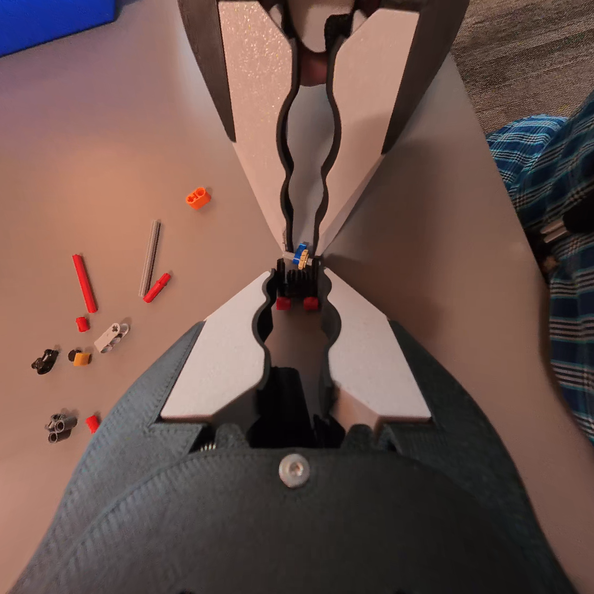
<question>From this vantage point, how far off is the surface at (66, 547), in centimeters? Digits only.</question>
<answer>4.3</answer>
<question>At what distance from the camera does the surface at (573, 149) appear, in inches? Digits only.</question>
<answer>4.6</answer>
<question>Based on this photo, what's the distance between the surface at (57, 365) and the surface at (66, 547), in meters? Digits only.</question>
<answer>0.182</answer>
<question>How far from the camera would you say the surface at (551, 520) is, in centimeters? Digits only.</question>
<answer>11.5</answer>
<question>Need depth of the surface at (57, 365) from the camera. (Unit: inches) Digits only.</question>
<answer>6.8</answer>
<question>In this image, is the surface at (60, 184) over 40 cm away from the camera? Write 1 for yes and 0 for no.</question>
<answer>0</answer>
